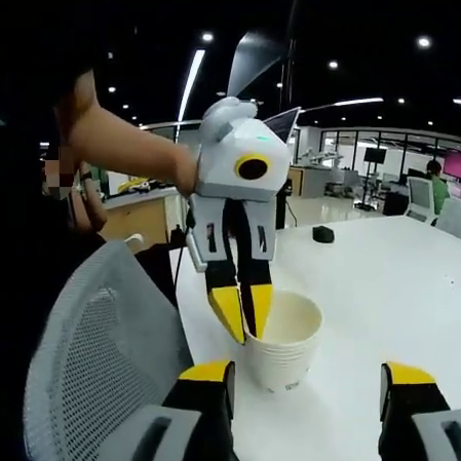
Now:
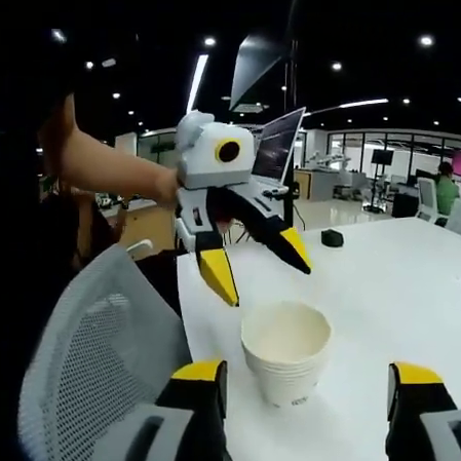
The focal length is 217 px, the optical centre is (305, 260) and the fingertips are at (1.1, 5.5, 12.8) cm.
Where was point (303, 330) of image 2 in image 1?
[296, 316]
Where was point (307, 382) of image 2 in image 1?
[300, 366]
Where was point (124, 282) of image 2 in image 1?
[124, 275]
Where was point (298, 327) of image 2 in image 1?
[291, 313]
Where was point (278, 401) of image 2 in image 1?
[272, 386]
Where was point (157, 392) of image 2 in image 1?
[159, 386]
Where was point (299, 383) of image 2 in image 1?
[292, 366]
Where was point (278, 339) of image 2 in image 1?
[274, 324]
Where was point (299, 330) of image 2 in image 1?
[292, 316]
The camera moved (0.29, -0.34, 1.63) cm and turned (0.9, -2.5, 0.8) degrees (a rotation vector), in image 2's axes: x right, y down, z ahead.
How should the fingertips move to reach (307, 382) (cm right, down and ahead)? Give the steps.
In image 1: (300, 366)
Lens distortion: too large to triangulate
Estimated depth ≈ 16.4 cm
Right of the camera ≈ 0.2 cm
Down from the camera ≈ 10.3 cm
Offset = (right, down, depth) − fingertips = (0.2, 10.3, 16.4) − (1.1, 5.5, 12.8) = (-0.9, 4.8, 3.6) cm
Between the fingers? no
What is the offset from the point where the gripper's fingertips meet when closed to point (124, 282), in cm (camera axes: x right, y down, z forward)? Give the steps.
In image 1: (124, 275)
Lens distortion: large, but it has little effect on this depth
Corrected for the turn = (124, 275) rotated by (-0.9, 2.5, -0.8) degrees = (140, 280)
Parallax in x = 140 − 124 = 16 px
Pixels from centre = 140 − 305 = -165 px
Depth = (focal length × move right − pixels from centre × move ahead) / parallax = (217 × 0.29 − (-165) × 1.63) / 16 = (62.93 − (-268.95)) / 16 = 331.88 / 16 = 20.7 cm
Right of the camera ≈ -23.4 cm
Down from the camera ≈ 2.8 cm
Offset = (right, down, depth) − fingertips = (-23.4, 2.8, 20.7) − (1.1, 5.5, 12.8) = (-24.5, -2.7, 7.9) cm
Between the fingers? no
